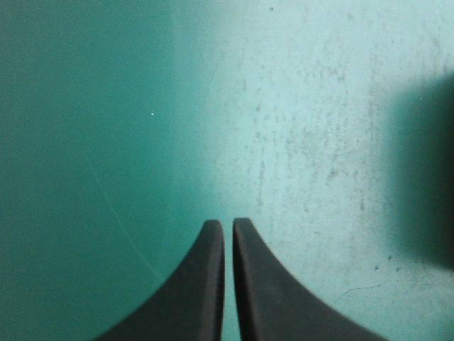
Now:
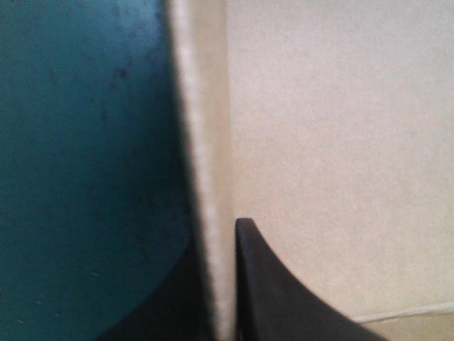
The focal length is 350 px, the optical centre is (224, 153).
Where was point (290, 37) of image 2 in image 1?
out of view
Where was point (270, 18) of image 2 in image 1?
out of view
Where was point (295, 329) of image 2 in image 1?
on the gripper
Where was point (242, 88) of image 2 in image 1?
out of view
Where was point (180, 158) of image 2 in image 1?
out of view
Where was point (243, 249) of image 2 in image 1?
on the gripper
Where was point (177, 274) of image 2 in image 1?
on the gripper
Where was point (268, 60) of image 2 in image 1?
out of view
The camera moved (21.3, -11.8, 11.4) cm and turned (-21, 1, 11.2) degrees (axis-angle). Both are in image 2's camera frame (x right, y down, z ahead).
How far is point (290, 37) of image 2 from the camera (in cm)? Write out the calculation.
Same point in image 1: out of view, so can't triangulate
Depth by eye ≈ 14.2 cm
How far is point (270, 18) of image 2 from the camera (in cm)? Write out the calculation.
Same point in image 1: out of view, so can't triangulate
Depth by eye ≈ 13.9 cm
